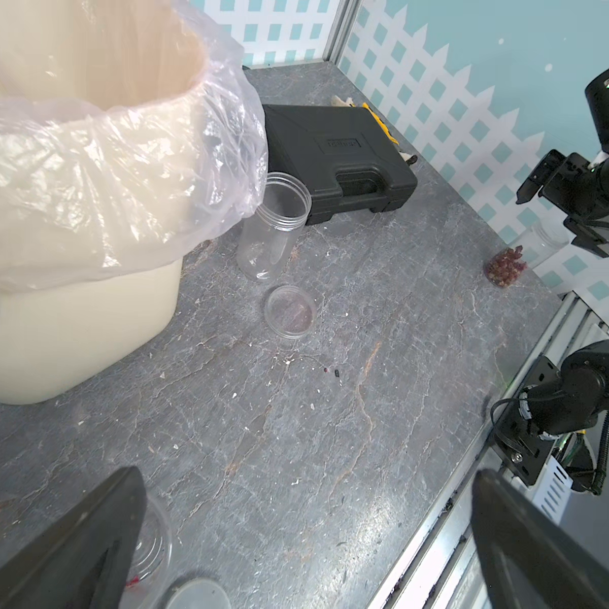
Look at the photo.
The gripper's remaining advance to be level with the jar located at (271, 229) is 290 mm.
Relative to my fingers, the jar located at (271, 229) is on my left.
